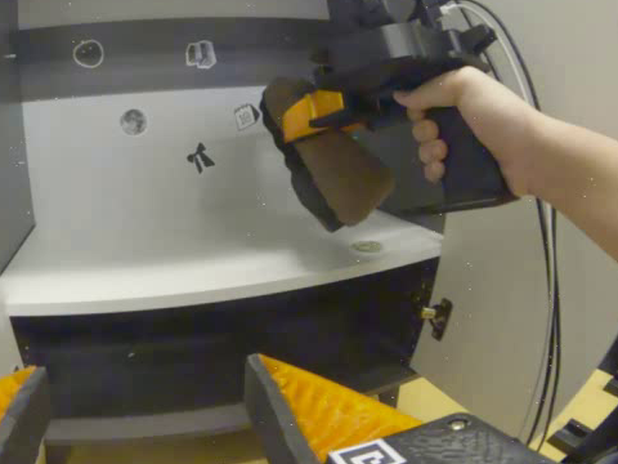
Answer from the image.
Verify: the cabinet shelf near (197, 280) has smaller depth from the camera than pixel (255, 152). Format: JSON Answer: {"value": true}
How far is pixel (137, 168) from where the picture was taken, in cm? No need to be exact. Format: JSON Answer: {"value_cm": 52}
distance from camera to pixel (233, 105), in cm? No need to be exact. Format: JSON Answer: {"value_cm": 56}
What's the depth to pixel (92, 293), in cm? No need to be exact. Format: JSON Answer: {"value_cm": 32}
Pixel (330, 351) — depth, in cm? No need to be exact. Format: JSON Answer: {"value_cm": 57}
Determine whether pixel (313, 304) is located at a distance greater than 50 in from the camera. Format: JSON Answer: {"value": false}
